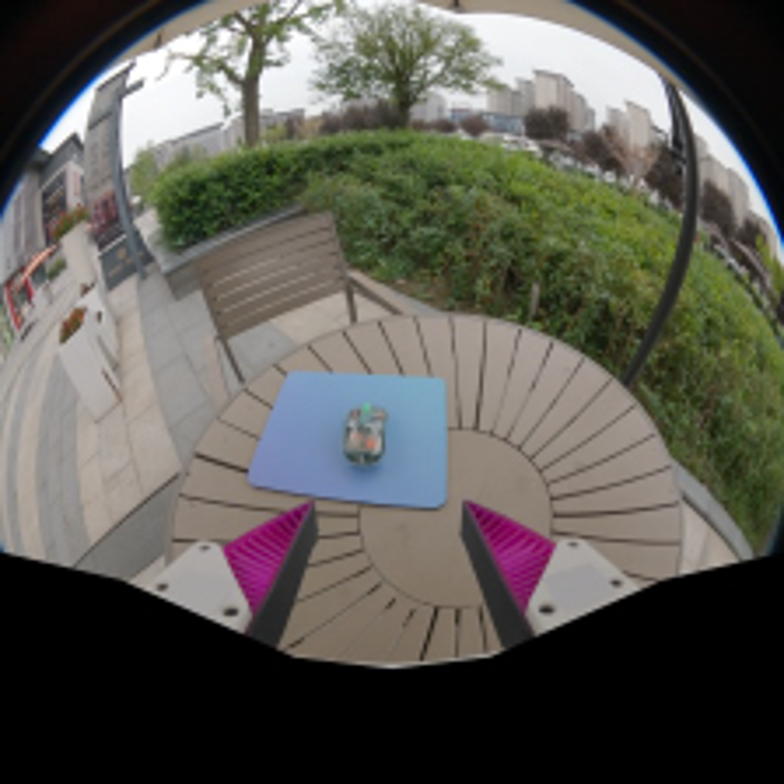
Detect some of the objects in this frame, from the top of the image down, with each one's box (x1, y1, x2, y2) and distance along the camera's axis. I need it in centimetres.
1. brown wooden chair: [196, 214, 413, 385]; 85.5 cm
2. blue mat: [248, 371, 448, 508]; 40.3 cm
3. small glass jar: [343, 402, 388, 466]; 38.7 cm

